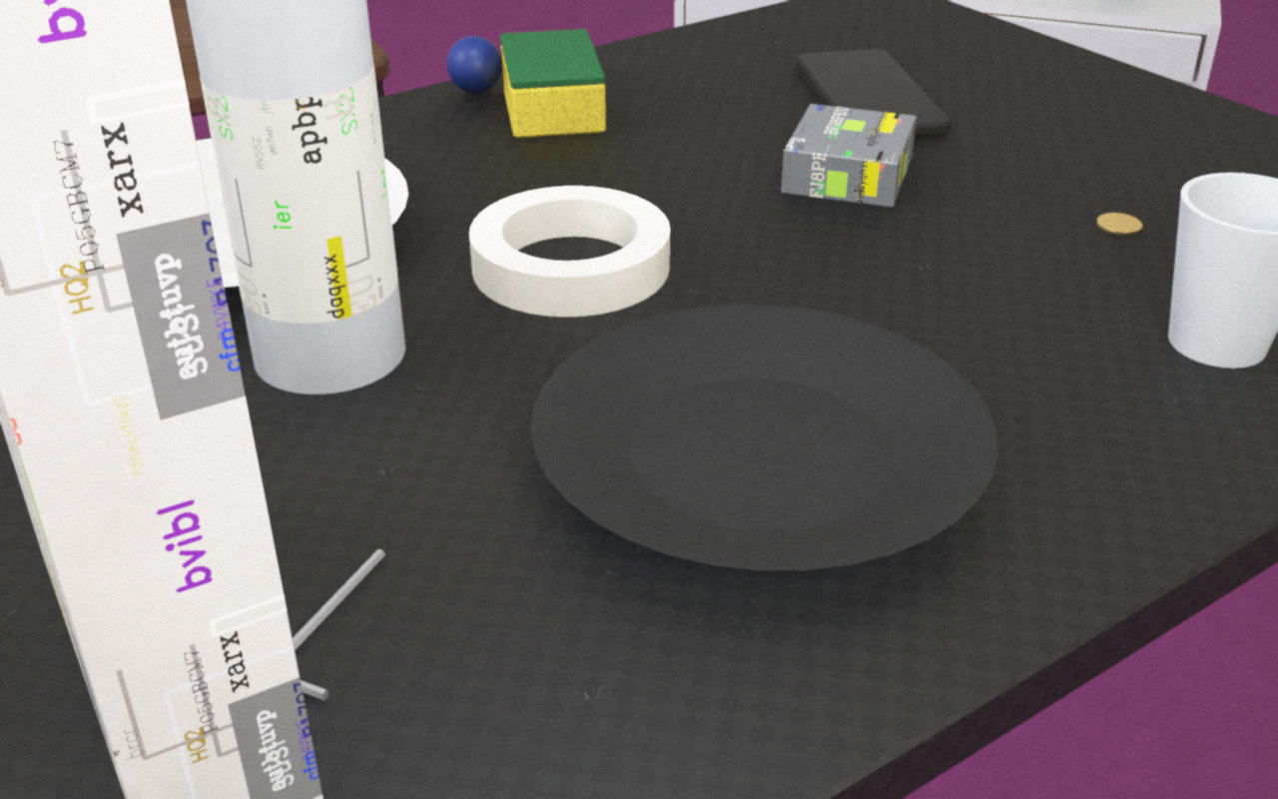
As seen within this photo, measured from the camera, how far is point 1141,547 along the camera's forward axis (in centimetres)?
57.0

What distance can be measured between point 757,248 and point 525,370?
0.594 feet

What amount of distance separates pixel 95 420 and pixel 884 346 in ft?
1.367

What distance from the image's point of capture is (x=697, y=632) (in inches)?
20.81

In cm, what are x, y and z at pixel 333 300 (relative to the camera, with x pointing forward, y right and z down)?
(64.1, -14.3, -4.6)

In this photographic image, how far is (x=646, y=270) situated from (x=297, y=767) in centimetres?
37.1

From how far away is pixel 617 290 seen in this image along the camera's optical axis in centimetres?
72.8

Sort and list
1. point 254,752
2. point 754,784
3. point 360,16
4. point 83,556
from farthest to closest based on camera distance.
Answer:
point 360,16 > point 754,784 > point 254,752 > point 83,556

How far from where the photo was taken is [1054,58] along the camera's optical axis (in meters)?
1.054

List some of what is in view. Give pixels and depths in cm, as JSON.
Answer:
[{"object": "coin", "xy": [1119, 224], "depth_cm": 81.4}, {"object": "hex key", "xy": [327, 611], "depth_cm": 53.5}]

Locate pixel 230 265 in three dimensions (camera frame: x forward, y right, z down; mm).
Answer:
(769, -229, -75)

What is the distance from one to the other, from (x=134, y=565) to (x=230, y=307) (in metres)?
0.391

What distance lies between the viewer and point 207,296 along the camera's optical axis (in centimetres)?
34.1

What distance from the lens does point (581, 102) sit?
919 mm

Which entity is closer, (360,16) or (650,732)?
(650,732)

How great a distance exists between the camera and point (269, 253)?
626 mm

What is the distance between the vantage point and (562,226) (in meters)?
0.802

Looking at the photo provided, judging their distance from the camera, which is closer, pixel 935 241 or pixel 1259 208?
pixel 1259 208
